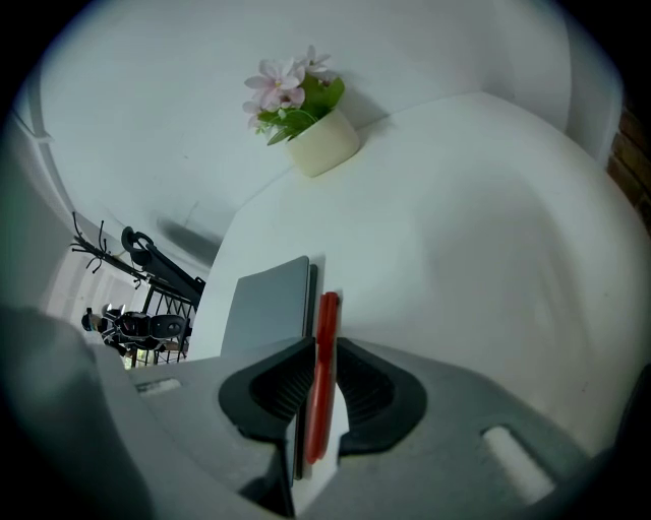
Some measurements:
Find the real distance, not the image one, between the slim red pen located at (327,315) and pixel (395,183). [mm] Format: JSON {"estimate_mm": 161}
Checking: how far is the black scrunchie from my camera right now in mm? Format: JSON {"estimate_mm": null}
